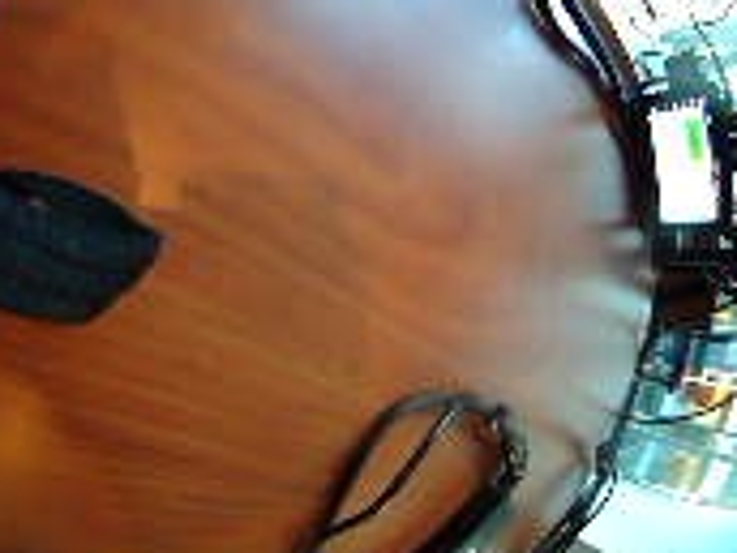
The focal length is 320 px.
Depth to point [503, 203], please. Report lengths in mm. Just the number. 157
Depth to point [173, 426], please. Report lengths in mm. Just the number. 83
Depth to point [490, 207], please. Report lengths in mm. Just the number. 151
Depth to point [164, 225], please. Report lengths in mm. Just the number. 72
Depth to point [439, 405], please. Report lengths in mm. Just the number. 151
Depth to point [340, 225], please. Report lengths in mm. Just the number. 105
